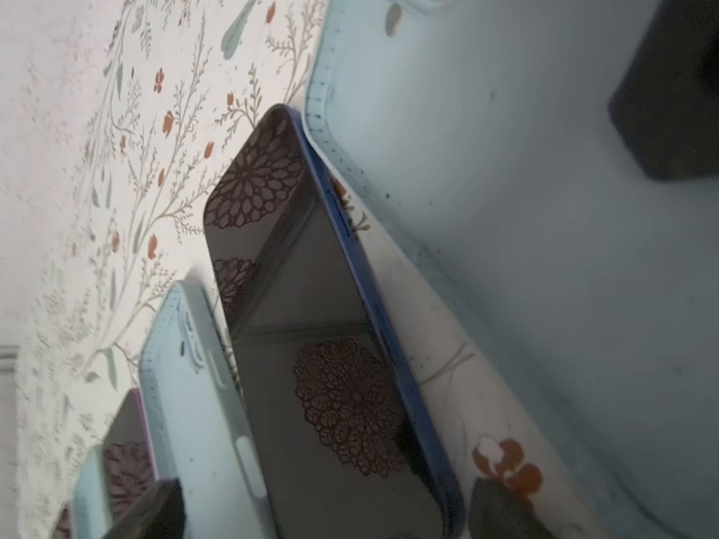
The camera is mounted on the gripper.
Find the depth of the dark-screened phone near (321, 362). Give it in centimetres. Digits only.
13.1
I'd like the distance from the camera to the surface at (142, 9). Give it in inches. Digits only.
11.9
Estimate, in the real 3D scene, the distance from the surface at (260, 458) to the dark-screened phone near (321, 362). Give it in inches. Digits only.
1.9
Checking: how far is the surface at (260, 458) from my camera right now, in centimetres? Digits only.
14.9
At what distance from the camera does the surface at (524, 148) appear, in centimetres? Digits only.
9.4
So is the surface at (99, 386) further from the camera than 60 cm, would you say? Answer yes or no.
no
